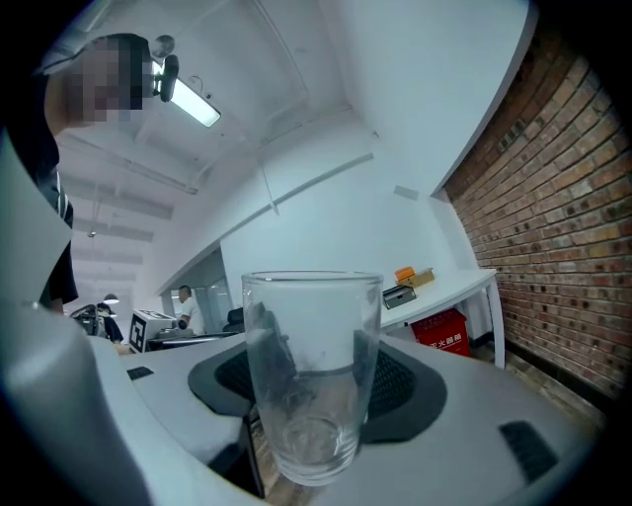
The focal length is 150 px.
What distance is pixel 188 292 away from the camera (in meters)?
1.673

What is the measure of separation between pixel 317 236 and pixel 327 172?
2.316ft

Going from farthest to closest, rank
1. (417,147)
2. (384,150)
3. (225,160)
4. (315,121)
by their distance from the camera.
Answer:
(225,160)
(315,121)
(384,150)
(417,147)

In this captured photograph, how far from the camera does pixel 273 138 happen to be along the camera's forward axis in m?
1.723

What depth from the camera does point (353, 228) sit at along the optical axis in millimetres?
1384

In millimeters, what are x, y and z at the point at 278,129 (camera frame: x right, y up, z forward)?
(-521, 1750, 1695)

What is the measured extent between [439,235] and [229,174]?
2.780 m

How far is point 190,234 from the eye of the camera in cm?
218.3

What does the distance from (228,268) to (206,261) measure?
176.3 cm

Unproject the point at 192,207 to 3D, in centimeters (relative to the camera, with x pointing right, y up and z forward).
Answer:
(-232.6, 90.1, 225.1)

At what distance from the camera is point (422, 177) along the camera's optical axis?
3.311 ft

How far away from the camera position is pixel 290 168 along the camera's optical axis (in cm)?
161.8

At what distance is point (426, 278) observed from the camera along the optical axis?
103.5cm

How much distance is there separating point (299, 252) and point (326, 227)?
14.68 inches

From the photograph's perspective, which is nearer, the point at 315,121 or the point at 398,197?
the point at 398,197

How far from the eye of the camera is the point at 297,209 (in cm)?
159.4

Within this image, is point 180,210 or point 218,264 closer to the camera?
point 180,210

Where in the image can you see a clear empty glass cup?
(310, 371)
